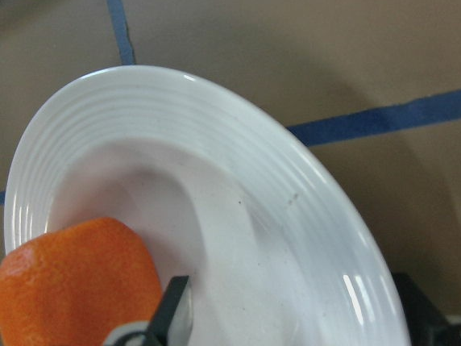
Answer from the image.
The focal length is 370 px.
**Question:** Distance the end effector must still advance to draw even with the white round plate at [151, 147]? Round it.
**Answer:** 1 centimeter more.

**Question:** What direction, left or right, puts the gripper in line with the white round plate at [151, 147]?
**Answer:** Going by the photo, left.

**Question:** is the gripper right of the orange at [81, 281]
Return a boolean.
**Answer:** true

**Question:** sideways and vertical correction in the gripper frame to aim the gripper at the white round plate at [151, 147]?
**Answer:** Shift 5.9 cm to the left and 5.9 cm up.

